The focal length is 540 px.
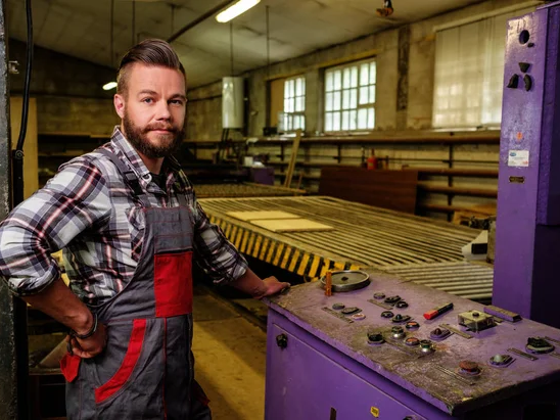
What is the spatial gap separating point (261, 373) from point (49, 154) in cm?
1090

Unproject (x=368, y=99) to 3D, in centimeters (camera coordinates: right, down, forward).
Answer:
(150, -187, 909)

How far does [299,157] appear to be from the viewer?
10938 mm

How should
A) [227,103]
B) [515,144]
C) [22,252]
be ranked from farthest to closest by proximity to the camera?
1. [227,103]
2. [515,144]
3. [22,252]

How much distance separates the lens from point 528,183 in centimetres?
183

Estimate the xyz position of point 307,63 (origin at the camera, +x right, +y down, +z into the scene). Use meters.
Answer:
(0.53, -2.87, 10.51)

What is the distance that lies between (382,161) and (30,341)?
613 centimetres

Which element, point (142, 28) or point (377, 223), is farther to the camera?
point (142, 28)

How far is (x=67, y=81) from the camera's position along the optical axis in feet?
50.1

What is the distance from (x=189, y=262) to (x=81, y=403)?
0.50 metres

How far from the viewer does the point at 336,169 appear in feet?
30.6

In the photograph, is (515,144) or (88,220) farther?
(515,144)

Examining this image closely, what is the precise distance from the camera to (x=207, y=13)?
8802mm

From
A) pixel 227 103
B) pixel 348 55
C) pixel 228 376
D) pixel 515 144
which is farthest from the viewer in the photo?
pixel 227 103

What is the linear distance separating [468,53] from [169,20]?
5712 mm

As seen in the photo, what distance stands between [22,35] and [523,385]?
1517cm

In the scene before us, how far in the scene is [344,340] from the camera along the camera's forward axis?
153cm

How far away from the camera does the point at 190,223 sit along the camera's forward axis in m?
1.64

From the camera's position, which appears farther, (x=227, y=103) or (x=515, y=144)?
(x=227, y=103)

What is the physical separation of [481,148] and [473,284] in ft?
16.2

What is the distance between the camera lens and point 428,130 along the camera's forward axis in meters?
7.72

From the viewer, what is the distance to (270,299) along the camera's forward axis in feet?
6.46

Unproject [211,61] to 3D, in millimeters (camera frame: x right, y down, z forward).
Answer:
(-1565, -3362, 12145)
